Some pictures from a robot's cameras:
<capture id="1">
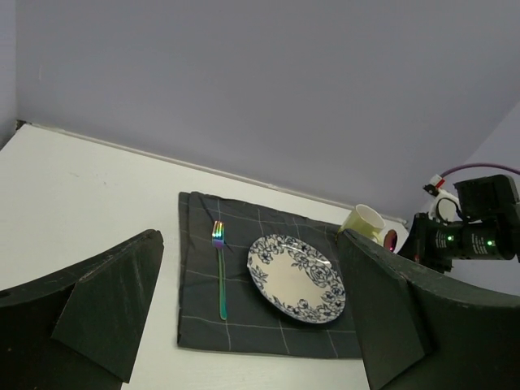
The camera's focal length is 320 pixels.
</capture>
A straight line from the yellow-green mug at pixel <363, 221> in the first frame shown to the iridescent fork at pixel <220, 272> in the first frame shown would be 35 cm long.
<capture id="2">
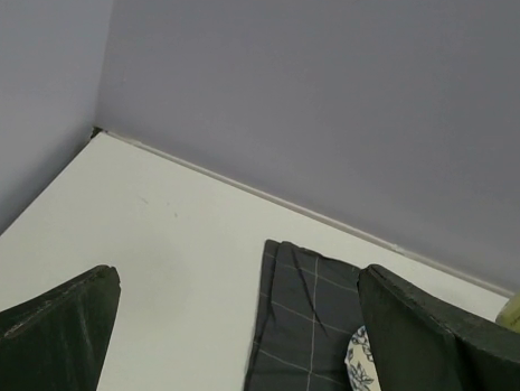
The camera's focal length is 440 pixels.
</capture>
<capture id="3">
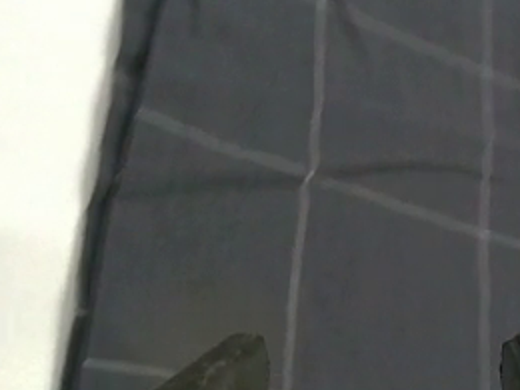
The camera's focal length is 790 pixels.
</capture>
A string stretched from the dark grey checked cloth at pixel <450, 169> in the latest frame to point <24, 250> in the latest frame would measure 19 cm.
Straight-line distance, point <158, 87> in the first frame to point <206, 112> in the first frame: 12 cm.
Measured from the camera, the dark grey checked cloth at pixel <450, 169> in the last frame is 36 cm away.
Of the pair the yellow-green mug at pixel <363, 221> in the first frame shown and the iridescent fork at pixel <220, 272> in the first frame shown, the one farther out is the yellow-green mug.
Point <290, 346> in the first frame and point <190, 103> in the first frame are 55 cm apart.
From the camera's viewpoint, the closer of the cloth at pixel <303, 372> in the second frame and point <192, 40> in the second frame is the cloth at pixel <303, 372> in the second frame.
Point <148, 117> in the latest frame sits 29 cm from the camera.
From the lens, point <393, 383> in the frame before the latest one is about 11 cm away.
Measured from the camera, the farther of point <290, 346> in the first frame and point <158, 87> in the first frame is point <158, 87> in the first frame.
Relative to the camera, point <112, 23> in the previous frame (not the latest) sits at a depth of 70 cm.
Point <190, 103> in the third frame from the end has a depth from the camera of 73 cm.
